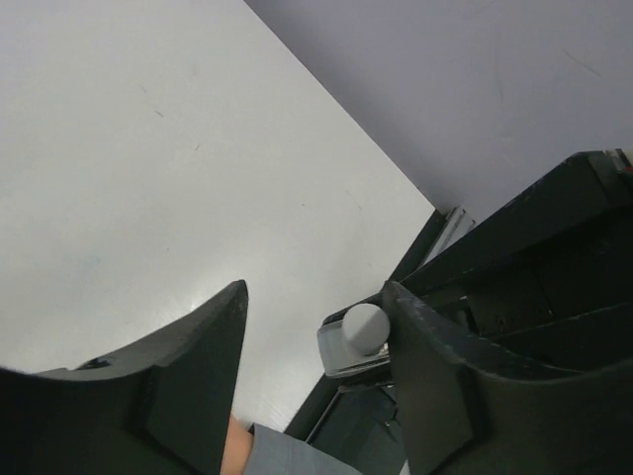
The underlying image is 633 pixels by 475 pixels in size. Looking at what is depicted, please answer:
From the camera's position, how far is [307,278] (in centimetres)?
55.9

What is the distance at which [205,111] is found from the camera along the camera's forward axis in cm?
57.2

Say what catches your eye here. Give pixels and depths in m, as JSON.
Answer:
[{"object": "pale round cap", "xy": [364, 327], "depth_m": 0.138}]

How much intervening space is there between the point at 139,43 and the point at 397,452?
68.4cm

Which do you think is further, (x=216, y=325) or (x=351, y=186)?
(x=351, y=186)

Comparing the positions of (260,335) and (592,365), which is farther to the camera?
(260,335)

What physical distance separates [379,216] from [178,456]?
60.8 centimetres

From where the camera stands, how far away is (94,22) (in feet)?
1.753

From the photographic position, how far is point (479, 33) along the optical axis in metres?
0.563

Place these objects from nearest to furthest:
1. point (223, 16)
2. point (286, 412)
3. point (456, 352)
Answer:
point (456, 352)
point (286, 412)
point (223, 16)

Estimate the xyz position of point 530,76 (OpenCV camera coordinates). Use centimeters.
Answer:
(30.9, -24.3, 55.9)

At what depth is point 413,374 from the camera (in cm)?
10.1

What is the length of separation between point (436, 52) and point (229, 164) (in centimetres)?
37.2

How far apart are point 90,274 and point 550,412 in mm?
480

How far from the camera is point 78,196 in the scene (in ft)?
1.488

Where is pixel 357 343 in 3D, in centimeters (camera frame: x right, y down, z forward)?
(1.4, 3.6, 14.0)

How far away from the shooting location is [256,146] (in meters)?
0.593

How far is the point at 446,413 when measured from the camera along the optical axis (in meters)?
0.075
